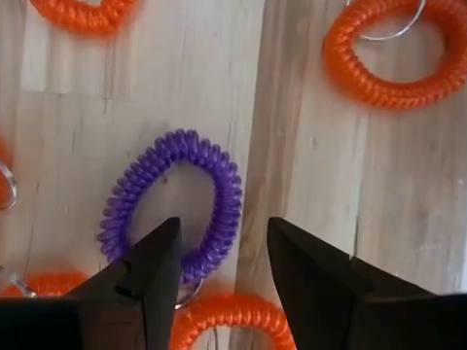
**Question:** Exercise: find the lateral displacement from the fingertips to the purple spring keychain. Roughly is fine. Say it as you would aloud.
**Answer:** left: two centimetres

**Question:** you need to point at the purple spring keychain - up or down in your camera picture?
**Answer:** up

